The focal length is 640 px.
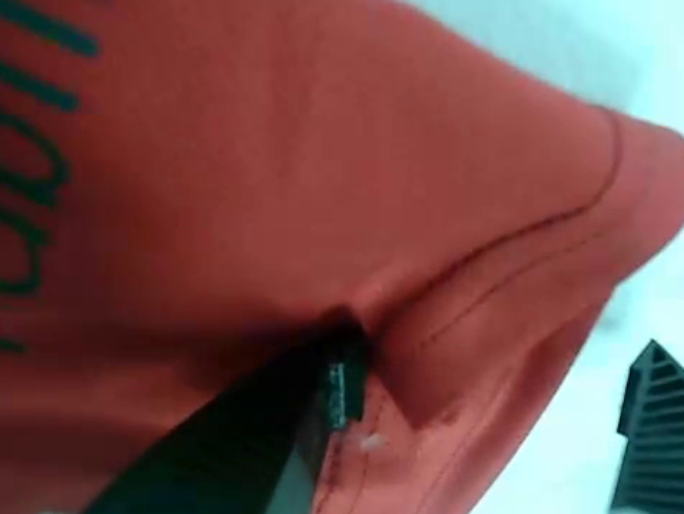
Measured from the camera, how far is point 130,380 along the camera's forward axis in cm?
12.8

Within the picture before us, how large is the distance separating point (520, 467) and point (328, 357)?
0.064m

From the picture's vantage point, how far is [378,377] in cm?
12.7

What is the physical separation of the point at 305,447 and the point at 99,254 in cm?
4.6

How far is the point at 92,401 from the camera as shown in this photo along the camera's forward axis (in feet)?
0.426

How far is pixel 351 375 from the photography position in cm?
12.4

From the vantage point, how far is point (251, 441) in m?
0.099

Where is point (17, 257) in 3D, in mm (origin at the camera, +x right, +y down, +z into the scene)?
(-53, 0, 111)

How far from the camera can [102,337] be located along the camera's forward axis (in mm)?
120

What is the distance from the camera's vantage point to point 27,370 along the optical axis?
0.407 feet

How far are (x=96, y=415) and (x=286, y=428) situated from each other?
0.163ft

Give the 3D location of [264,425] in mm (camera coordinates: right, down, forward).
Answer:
(-12, 26, 102)

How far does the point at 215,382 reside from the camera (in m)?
0.131

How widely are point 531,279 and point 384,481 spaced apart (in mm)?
59

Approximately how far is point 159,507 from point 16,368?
2.11 inches

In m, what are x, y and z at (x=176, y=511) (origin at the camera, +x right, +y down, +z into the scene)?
(-0.021, 0.033, 0.085)

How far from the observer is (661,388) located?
103mm
